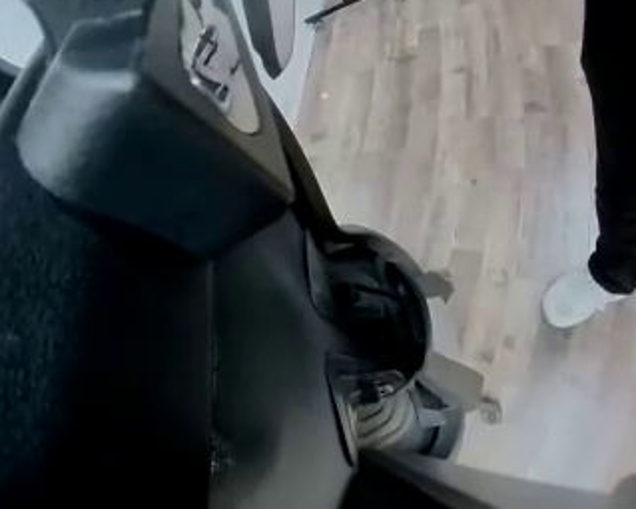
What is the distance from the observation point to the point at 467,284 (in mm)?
957

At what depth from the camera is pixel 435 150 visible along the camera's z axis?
113.5 centimetres

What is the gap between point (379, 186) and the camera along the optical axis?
1224mm

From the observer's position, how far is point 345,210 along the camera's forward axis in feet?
4.186

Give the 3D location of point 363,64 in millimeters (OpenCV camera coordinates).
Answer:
(266, -912, 1449)

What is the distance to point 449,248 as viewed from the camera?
39.98 inches

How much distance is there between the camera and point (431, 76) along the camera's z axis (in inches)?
48.16

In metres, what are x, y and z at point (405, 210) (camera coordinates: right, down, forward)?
(0.313, -0.157, 1.135)

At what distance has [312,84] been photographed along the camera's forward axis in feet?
5.332

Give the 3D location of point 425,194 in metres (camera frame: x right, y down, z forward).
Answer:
(0.379, -0.210, 1.112)

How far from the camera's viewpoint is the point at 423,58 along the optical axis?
4.162 feet

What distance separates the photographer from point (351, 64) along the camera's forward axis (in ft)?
4.902

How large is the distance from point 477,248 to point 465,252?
38mm
